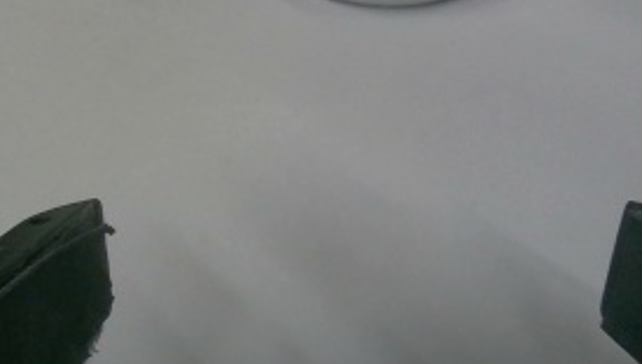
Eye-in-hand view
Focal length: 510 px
- How long would a straight line from the spot at pixel (227, 129) to the spot at pixel (129, 311) be? Measure in centimeters.
- About 7.1 cm, straight-line.
- Along the viewing direction, how far away is the spot at pixel (129, 311)? Measure in centimeters.
- Maybe 13.9 cm.
- How far off is the spot at pixel (194, 234) from whoever took this picture? Measure in centimeters.
- Approximately 15.4 cm.
